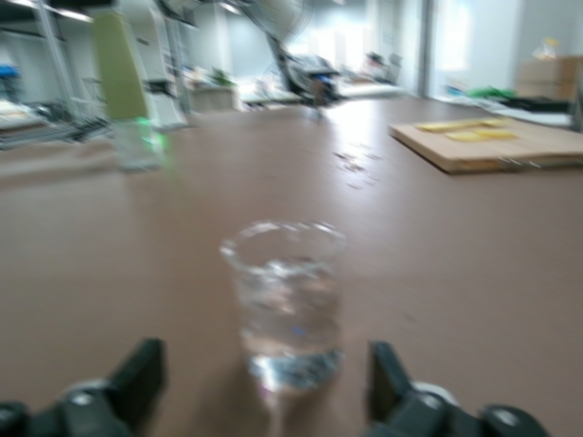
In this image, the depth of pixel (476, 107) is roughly 1111 mm.
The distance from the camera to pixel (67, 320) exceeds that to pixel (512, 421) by 112 mm.
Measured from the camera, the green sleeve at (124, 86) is 530 mm away.
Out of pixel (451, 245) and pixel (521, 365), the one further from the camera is pixel (451, 245).
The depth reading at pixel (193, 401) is 146 mm.
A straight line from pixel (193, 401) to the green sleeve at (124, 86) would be 521 mm long.
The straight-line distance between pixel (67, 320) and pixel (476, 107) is 1226 mm.
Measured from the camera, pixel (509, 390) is 139 mm away.
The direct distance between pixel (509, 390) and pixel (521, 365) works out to 17 mm.
